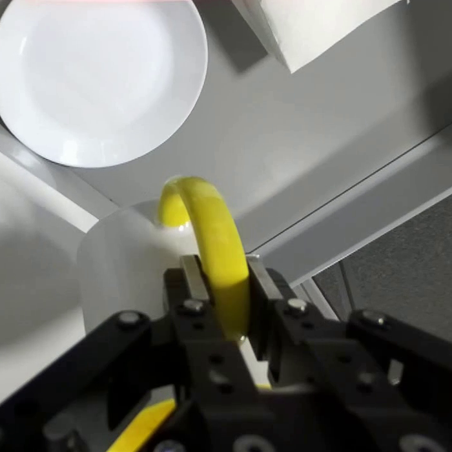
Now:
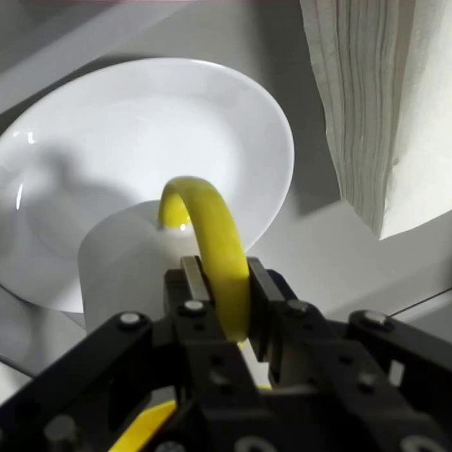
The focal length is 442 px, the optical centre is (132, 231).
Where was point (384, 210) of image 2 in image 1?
[278, 44]
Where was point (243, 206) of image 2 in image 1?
[181, 65]
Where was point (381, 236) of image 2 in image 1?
[291, 69]
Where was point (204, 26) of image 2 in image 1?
out of view
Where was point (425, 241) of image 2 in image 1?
[375, 86]
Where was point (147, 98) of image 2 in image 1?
out of view
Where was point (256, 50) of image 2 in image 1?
out of view
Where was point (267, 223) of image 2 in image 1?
[202, 76]
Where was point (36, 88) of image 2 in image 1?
out of view
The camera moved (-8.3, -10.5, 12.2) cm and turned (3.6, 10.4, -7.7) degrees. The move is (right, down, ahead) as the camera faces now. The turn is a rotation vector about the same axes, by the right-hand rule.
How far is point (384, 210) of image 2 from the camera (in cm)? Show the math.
Match in image 1: (278, 44)
Lens distortion: small
Without the rotation = (278, 44) rotated by (-3.6, -10.4, 7.7) degrees = (211, 98)
Shift in x = 211 - 384 = -173 px
Pixels from centre = 211 - 132 = 79 px
Depth = (focal length * move right - pixels from centre * move ahead) / shift = (442 * (-8.3) - 79 * 12.2) / (-173) = (-3668.6 - 963.8) / (-173) = -4632.4 / (-173) = 26.8 cm
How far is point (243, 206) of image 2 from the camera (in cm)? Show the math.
Match in image 1: (181, 65)
Lens distortion: small
Without the rotation = (181, 65) rotated by (-3.6, -10.4, 7.7) degrees = (120, 100)
Shift in x = 120 - 243 = -123 px
Pixels from centre = 120 - 132 = -12 px
Depth = (focal length * move right - pixels from centre * move ahead) / shift = (442 * (-8.3) - (-12) * 12.2) / (-123) = (-3668.6 - (-146.4)) / (-123) = -3522.2 / (-123) = 28.6 cm
